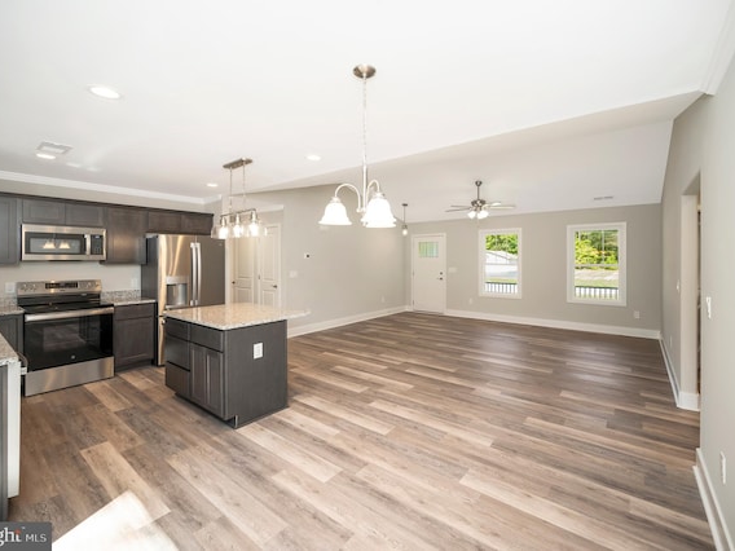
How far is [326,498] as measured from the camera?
2.07 metres

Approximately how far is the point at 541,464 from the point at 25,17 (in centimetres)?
374

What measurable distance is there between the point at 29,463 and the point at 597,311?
8.01m

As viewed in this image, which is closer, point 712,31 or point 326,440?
point 712,31

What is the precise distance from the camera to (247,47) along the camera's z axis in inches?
66.9

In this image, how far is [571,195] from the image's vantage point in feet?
20.2

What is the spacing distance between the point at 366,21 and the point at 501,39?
2.13 ft

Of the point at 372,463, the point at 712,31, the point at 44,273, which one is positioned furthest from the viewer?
the point at 44,273

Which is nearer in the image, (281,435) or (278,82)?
(278,82)

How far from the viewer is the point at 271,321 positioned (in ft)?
10.4

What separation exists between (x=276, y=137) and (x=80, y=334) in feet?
10.7

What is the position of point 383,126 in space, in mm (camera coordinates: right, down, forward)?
(136, -1198, 2730)

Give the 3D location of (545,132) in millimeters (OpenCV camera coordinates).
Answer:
(1448, -1157, 2719)

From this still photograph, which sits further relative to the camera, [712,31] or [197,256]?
[197,256]

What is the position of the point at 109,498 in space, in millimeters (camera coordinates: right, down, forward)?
(-1546, 1342, 2092)

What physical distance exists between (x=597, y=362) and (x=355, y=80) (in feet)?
15.7

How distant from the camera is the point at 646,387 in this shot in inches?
146

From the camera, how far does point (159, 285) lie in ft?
15.0

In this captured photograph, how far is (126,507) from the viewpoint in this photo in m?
2.01

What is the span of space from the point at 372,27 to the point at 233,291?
6162 millimetres

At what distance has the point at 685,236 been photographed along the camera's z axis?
10.1 ft

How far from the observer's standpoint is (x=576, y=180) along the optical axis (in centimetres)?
550

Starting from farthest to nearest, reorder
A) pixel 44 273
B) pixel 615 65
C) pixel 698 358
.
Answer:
1. pixel 44 273
2. pixel 698 358
3. pixel 615 65
